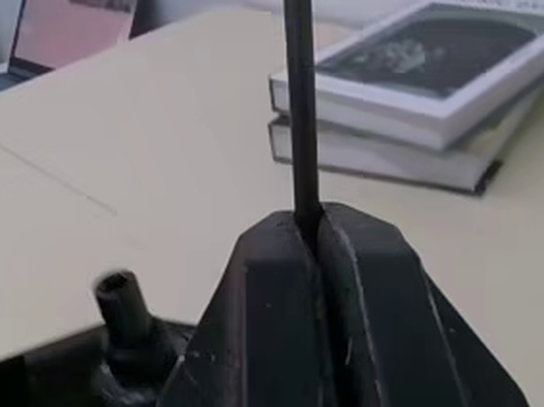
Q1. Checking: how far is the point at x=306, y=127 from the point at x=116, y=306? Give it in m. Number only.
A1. 0.132

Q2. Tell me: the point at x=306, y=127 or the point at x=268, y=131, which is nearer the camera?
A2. point at x=306, y=127

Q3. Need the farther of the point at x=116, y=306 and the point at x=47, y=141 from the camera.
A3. point at x=47, y=141

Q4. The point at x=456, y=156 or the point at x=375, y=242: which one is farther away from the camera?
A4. point at x=456, y=156

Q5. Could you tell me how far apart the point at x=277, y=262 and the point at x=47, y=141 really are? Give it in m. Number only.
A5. 0.649

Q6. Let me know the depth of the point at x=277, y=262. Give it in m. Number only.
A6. 0.076

